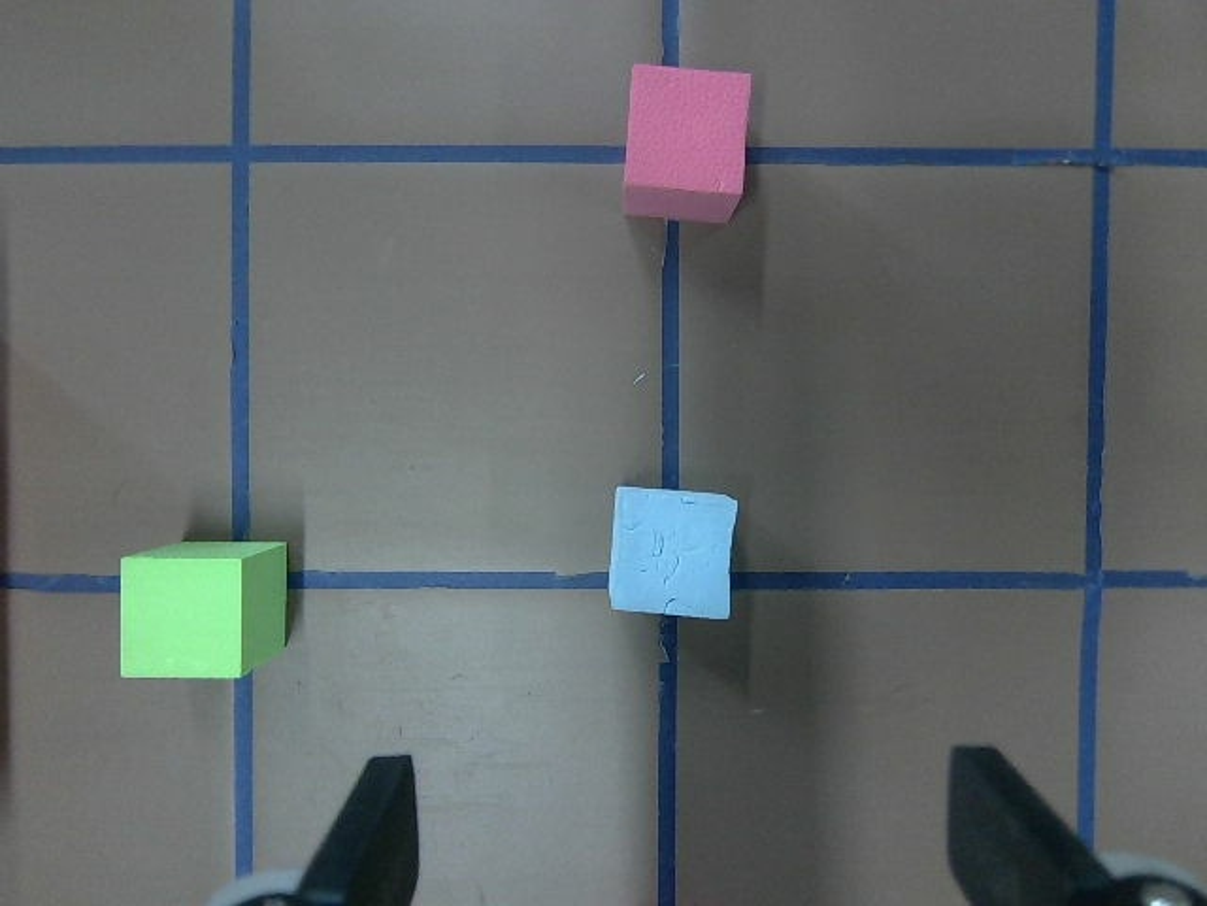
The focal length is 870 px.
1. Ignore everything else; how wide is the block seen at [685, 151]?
56 millimetres
